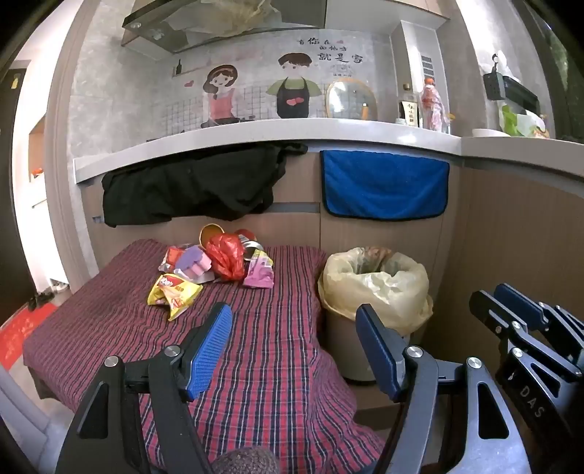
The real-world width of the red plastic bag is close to 6.6 cm.
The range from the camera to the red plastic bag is 42.4 cm.
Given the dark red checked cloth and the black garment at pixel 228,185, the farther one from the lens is the black garment.
